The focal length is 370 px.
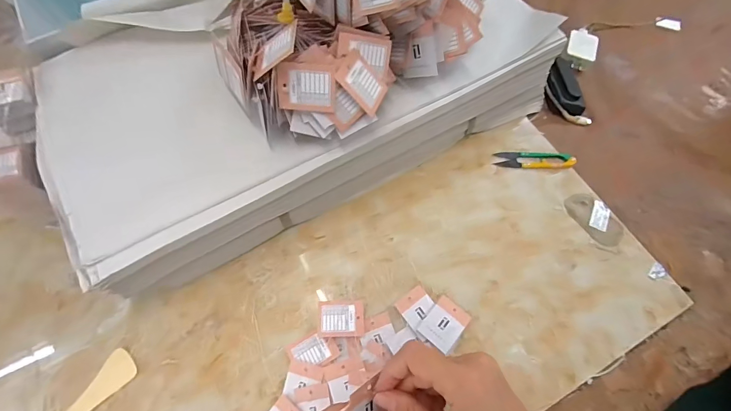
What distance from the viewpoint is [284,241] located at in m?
0.440

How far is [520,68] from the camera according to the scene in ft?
1.390

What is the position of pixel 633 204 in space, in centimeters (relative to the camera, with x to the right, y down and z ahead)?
(35.3, -0.2, 48.3)

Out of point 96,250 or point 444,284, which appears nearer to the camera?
point 96,250

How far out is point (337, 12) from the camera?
0.333m

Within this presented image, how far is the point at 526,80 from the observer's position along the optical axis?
17.95 inches

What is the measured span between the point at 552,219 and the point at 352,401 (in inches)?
13.30

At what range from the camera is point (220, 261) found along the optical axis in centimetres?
42.4

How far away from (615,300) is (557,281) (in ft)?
0.222

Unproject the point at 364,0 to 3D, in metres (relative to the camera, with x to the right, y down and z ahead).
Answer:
(-0.001, -0.168, 0.302)

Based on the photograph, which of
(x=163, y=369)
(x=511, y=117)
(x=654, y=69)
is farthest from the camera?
(x=654, y=69)

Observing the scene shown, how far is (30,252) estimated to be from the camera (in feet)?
1.435

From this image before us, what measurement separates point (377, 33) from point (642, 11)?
0.624 metres

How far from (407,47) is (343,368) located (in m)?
0.319

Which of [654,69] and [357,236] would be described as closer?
[357,236]

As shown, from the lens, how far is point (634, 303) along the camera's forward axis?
41.8 cm

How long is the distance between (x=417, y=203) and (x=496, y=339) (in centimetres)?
18.0

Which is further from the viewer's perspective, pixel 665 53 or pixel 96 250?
pixel 665 53

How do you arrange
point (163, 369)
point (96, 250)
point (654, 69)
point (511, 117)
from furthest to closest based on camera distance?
1. point (654, 69)
2. point (511, 117)
3. point (163, 369)
4. point (96, 250)

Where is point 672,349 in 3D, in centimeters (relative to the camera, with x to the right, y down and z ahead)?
(33.9, 15.9, 40.6)

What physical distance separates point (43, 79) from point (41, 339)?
0.931 ft

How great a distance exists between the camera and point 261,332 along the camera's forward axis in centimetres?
40.3

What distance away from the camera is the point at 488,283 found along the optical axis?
16.63 inches
